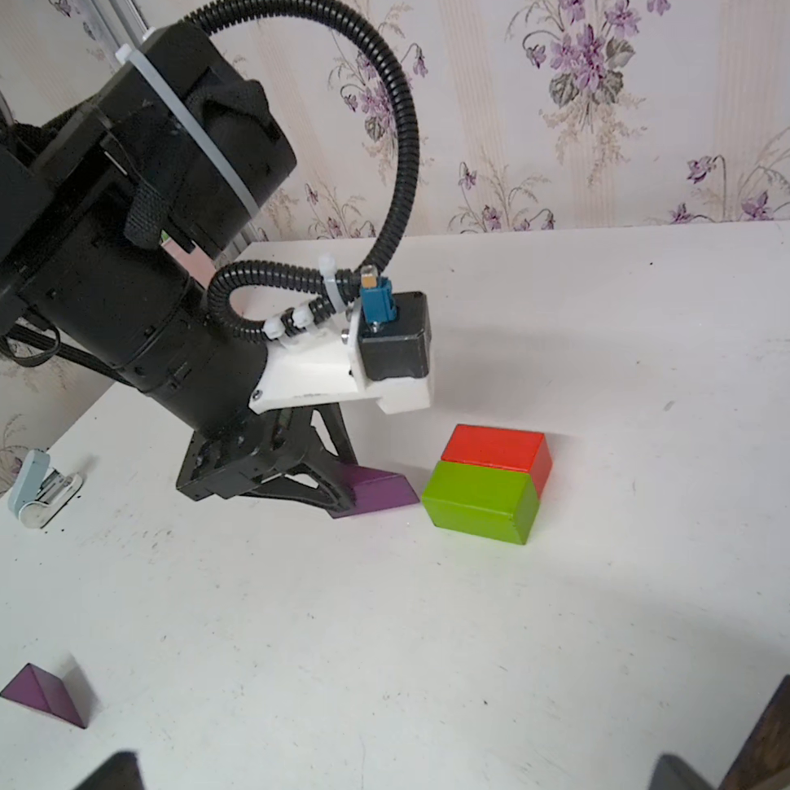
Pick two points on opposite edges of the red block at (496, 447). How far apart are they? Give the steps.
Physical size ≈ 6.3 cm
Endpoints: (454, 432), (551, 468)
Size in pixels = √((551 - 454)² + (468 - 432)²) = 103 px
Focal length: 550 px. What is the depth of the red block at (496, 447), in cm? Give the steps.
Depth = focal length · physical size / size in pixels = 550 · 6.3 / 103 = 33.6 cm
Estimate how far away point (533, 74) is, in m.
0.48
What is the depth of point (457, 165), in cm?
57.0
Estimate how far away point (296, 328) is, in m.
0.26
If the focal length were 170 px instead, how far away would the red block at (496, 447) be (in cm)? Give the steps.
Depth = focal length · physical size / size in pixels = 170 · 6.3 / 103 = 10.4 cm
